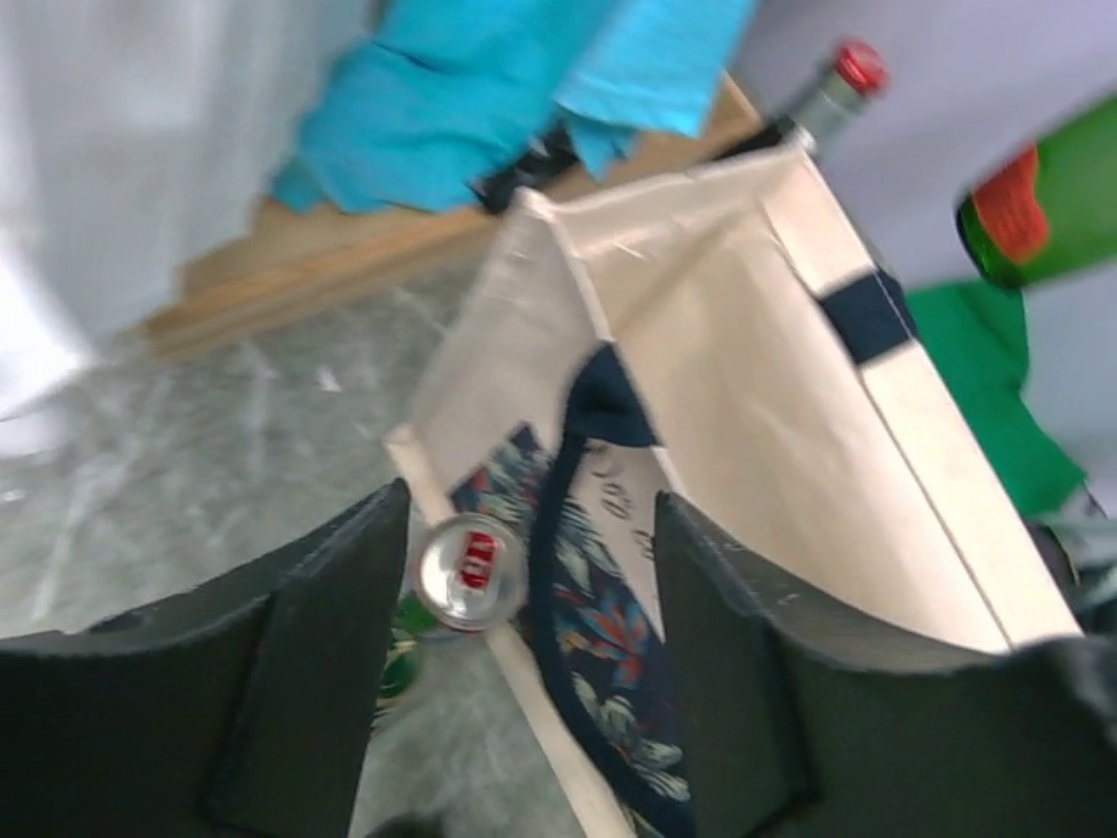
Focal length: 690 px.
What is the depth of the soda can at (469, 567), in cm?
30.4
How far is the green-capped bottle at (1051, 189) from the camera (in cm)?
30.9
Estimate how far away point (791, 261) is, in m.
0.309
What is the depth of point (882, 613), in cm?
32.0
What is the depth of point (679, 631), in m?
0.113
